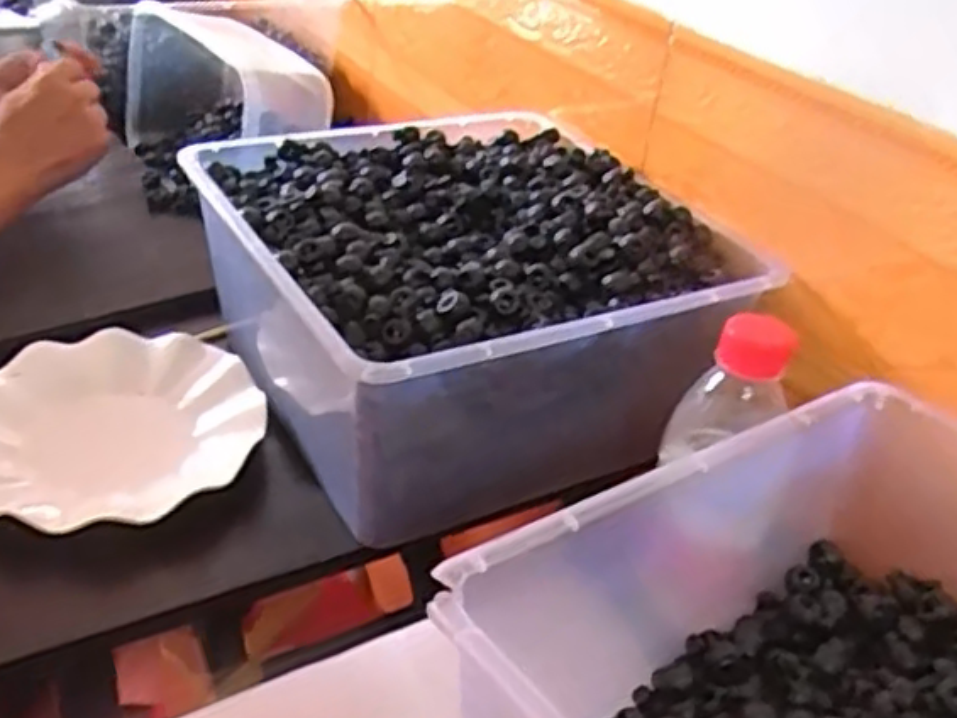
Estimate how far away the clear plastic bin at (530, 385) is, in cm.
66.2
